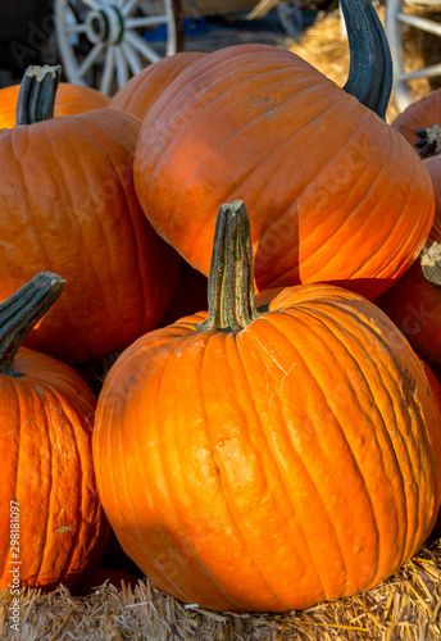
1. The pumpkin stem seen at 231,272 length? Report lengths in inches.
around 4.6 in
2. Can you tell me whether the pumpkin seen at 151,83 or the pumpkin stem seen at 231,272 is closer to the camera?
The pumpkin stem, it seems.
3. Does the pumpkin stem seen at 231,272 fit in 3.4 in of space side to side?
Yes
